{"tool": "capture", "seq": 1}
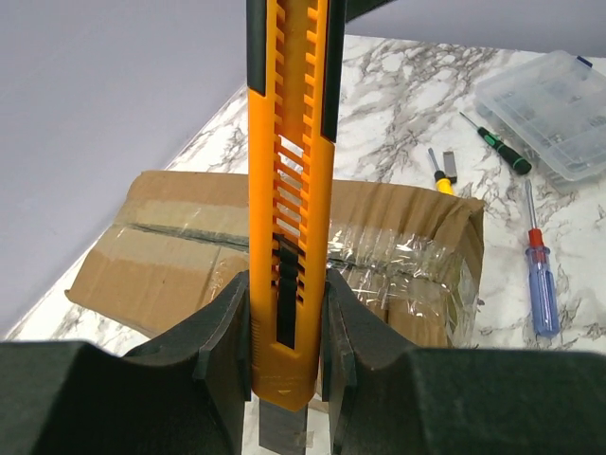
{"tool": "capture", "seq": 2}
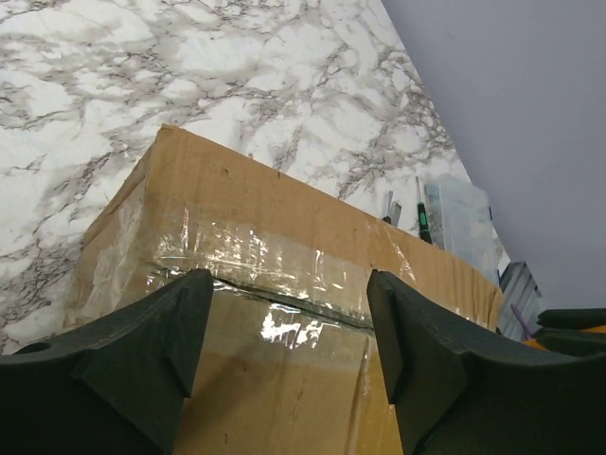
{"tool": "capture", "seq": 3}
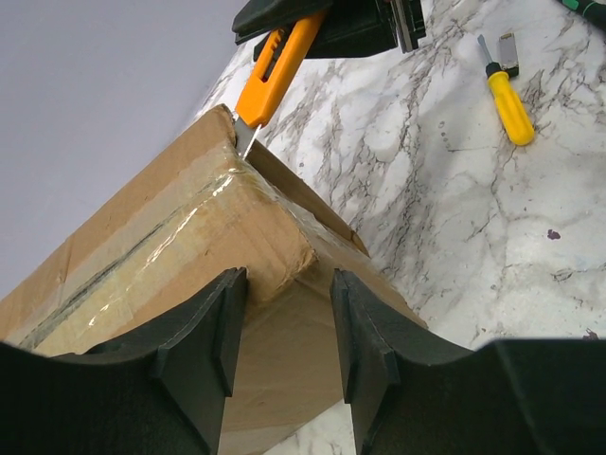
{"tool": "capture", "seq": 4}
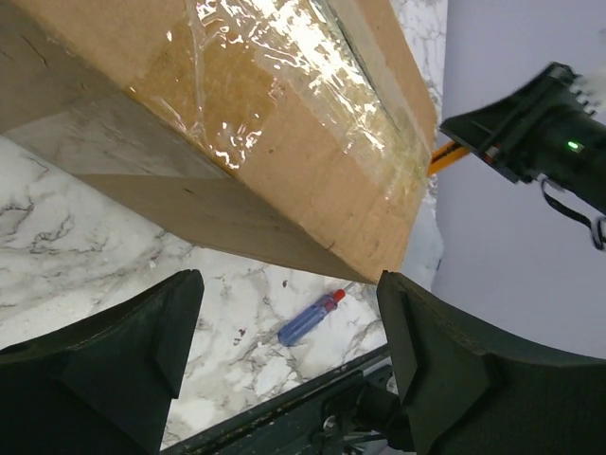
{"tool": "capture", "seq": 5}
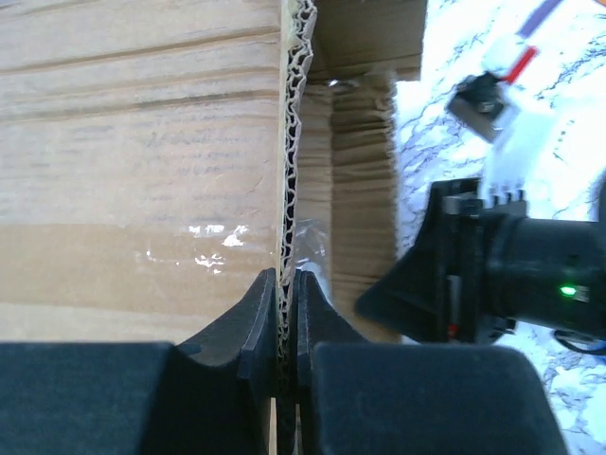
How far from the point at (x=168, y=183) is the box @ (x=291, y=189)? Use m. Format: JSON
{"estimate_m": 0.127}
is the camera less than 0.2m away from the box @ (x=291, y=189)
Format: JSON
{"estimate": true}
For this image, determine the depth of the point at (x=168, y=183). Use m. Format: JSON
{"estimate_m": 0.216}
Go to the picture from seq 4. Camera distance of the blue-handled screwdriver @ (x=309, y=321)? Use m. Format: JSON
{"estimate_m": 0.469}
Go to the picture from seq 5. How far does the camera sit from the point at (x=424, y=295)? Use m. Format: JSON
{"estimate_m": 0.216}
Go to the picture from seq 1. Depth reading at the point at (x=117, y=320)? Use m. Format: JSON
{"estimate_m": 0.270}
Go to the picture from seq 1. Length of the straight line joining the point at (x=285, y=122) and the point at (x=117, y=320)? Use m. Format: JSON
{"estimate_m": 0.237}
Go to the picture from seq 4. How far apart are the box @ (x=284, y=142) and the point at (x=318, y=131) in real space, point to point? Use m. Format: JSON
{"estimate_m": 0.017}
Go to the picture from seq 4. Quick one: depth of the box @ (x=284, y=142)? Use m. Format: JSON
{"estimate_m": 0.143}
